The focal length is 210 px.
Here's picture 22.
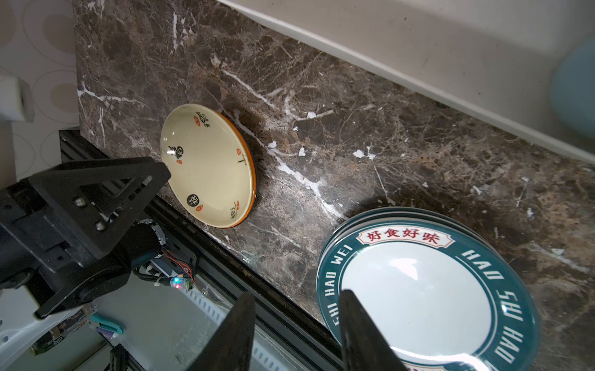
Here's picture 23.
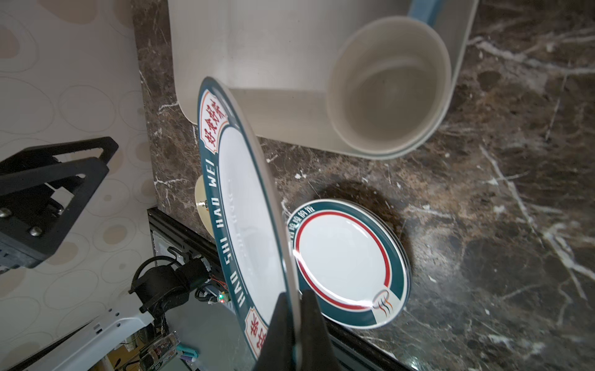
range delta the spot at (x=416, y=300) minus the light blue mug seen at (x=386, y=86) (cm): 4.1
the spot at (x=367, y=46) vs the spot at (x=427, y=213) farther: spot at (x=427, y=213)
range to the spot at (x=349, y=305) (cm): 30.8
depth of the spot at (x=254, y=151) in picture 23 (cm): 8.0
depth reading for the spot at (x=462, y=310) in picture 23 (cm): 24.4
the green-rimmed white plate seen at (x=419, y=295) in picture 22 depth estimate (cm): 20.9
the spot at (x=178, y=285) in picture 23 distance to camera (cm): 45.1
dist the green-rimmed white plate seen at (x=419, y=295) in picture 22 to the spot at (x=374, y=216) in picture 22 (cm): 9.1
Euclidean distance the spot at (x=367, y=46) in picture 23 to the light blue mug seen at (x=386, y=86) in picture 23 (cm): 9.0
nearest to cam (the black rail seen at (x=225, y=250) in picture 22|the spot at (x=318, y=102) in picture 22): spot at (x=318, y=102) in picture 22
